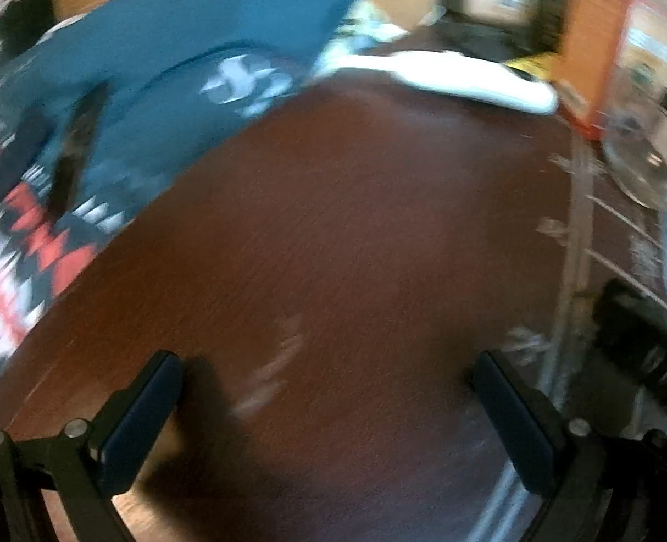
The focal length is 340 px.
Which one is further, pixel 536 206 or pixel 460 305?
pixel 536 206

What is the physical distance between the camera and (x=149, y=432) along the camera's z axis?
0.08 metres

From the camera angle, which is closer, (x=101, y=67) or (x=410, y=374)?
(x=410, y=374)

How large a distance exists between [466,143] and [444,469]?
18.6 centimetres

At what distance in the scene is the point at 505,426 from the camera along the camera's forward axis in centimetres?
8.4

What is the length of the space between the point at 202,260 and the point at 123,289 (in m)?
0.04

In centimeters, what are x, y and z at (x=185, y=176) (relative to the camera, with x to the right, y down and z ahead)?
(-8.5, -5.4, 17.7)

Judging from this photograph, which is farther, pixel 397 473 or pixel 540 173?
pixel 540 173

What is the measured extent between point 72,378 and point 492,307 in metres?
0.18

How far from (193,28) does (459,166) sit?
0.25 metres

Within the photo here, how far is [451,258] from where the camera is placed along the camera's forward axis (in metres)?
0.15

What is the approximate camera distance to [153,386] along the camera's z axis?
3.47 inches

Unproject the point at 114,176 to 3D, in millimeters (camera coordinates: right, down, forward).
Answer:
(-171, -74, 218)

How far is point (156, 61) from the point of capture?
0.23 m

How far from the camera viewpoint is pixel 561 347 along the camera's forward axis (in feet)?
0.40

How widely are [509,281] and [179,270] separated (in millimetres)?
149

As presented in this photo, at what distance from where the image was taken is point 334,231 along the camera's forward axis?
0.504ft

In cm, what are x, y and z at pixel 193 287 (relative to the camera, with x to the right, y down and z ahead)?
(-5.9, 0.7, 13.6)

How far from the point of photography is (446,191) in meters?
0.17

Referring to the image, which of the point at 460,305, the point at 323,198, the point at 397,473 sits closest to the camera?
the point at 397,473

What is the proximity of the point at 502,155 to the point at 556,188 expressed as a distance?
4.2 centimetres

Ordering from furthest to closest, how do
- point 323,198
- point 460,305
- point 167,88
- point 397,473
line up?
point 167,88, point 323,198, point 460,305, point 397,473

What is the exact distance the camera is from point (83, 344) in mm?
118
